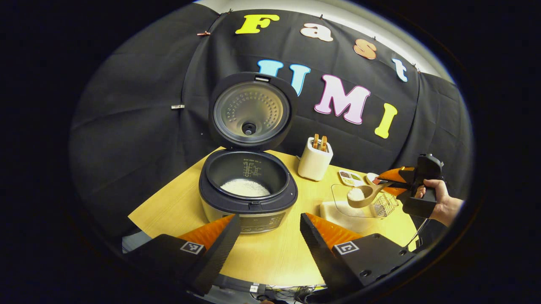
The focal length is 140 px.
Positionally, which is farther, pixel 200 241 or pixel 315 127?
pixel 315 127

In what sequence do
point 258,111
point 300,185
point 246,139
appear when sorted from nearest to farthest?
1. point 258,111
2. point 246,139
3. point 300,185

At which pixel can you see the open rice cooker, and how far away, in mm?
[248, 185], 407 mm

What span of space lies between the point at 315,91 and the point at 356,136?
431 millimetres

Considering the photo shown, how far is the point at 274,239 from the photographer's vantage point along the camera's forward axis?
287 mm

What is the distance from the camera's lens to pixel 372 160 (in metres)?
0.81

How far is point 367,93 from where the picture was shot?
0.65m

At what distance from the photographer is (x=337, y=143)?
81.0cm

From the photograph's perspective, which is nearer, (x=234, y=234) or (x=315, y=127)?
(x=234, y=234)

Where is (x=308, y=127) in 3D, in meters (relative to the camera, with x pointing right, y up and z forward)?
(0.232, 0.173, 0.801)

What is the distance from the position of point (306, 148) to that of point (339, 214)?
0.35 metres

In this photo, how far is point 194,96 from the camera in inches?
30.12

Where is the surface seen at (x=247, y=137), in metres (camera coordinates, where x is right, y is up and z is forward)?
(-0.068, 0.049, 0.396)

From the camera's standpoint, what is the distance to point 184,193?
366 mm

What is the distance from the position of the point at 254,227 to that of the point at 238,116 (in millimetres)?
314

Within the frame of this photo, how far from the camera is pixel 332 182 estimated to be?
60.8 cm

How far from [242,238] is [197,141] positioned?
83.1 centimetres

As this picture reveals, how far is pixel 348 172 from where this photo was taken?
716 millimetres

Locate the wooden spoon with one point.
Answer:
(367, 195)
